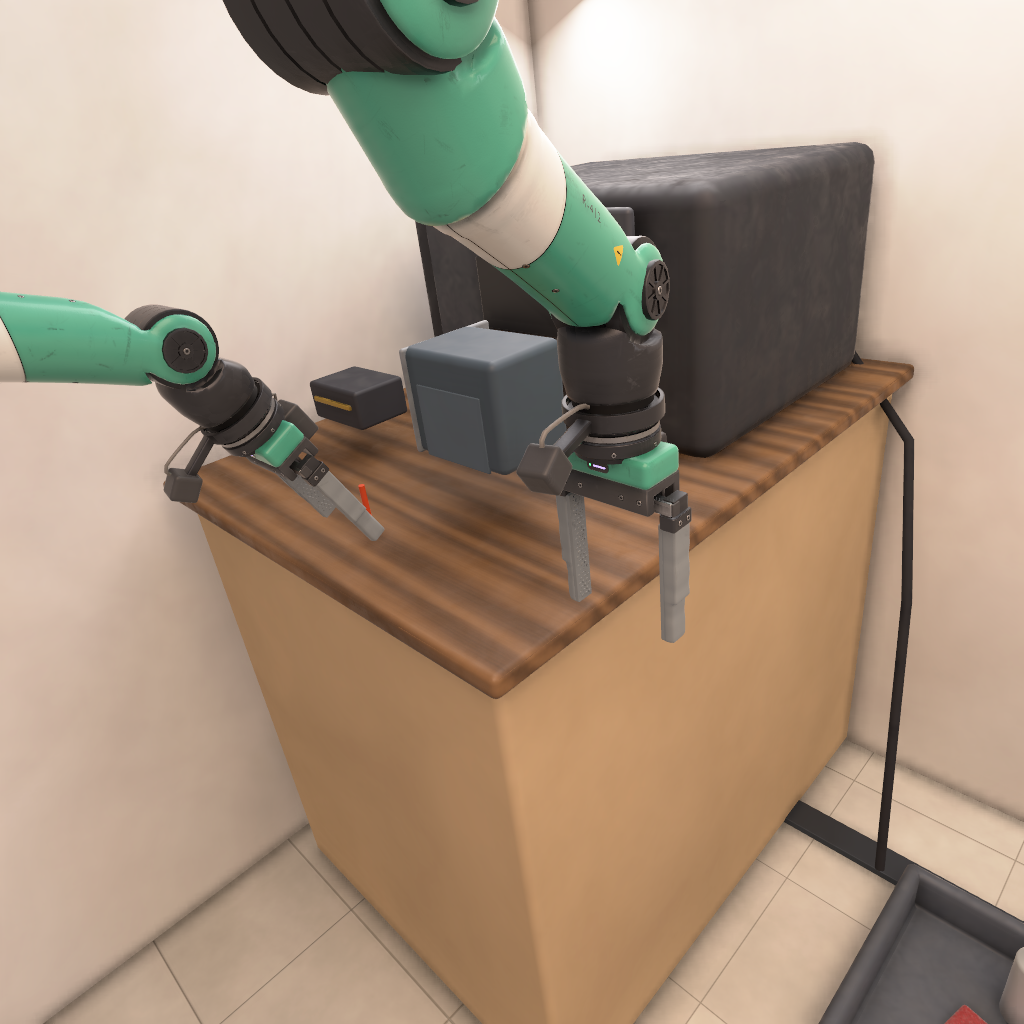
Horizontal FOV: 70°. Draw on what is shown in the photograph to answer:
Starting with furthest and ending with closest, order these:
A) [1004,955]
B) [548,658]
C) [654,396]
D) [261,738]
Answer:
[261,738], [1004,955], [548,658], [654,396]

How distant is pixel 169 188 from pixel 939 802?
1.814 meters

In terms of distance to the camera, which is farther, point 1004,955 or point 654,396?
point 1004,955

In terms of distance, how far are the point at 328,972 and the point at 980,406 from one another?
1505mm

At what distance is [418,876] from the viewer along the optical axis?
1.137 metres

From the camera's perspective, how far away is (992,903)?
1.308m

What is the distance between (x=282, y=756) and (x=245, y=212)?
3.488ft

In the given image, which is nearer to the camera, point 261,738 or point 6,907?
point 6,907

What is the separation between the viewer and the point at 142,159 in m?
1.072

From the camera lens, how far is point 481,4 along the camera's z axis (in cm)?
26.6

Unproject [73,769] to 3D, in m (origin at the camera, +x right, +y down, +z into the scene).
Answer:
(-0.741, 0.435, 1.234)

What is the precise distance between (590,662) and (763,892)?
0.873 metres

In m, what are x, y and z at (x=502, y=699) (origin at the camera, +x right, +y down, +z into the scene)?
(-0.009, 0.185, 0.722)

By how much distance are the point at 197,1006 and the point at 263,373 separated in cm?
113.9

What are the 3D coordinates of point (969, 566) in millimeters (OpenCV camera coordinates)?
(821, 98, 1310)

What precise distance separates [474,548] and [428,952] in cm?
84.2

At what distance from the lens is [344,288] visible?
4.451 feet

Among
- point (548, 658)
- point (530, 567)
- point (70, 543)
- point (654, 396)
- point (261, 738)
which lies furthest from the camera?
point (261, 738)

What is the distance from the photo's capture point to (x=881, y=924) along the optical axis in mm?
1210

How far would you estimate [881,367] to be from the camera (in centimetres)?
124.3

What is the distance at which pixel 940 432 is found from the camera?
1252 mm

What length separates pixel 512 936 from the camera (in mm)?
952

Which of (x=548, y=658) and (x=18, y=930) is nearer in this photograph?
(x=548, y=658)
